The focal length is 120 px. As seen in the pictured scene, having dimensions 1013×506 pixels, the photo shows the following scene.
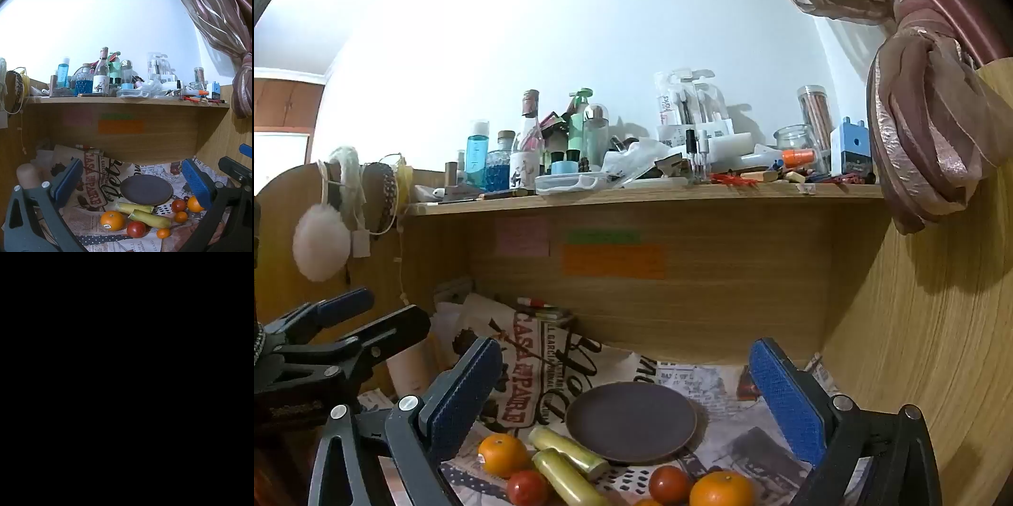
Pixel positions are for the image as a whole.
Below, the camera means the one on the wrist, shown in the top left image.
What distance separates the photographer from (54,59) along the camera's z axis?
0.47 metres

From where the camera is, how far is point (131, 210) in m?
0.28

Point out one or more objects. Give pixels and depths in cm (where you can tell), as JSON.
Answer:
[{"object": "pale cylinder", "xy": [27, 175]}, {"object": "dark round plate", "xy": [145, 189], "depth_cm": 41.0}, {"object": "wooden shelf", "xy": [129, 101], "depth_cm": 30.7}]

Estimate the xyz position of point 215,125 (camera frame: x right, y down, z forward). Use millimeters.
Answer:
(410, -3, 440)

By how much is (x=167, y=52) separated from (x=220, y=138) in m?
0.51

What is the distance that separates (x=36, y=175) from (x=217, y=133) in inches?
28.68

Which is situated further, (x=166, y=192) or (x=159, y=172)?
(x=159, y=172)

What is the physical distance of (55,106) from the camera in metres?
0.49

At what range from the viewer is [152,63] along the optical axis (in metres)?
0.46

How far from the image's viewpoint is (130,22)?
47.2 centimetres

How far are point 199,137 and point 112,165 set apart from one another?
0.48 meters

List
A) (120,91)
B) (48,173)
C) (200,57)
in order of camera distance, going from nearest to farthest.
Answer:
(120,91)
(48,173)
(200,57)

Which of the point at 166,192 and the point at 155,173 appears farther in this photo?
the point at 155,173

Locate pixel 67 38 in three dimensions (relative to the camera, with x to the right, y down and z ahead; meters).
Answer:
(-0.328, -0.469, 0.453)

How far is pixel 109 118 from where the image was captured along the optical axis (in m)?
0.53

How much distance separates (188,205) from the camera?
0.894 ft

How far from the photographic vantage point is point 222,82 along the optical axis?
1.321 ft

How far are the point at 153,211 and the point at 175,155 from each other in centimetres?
35.6
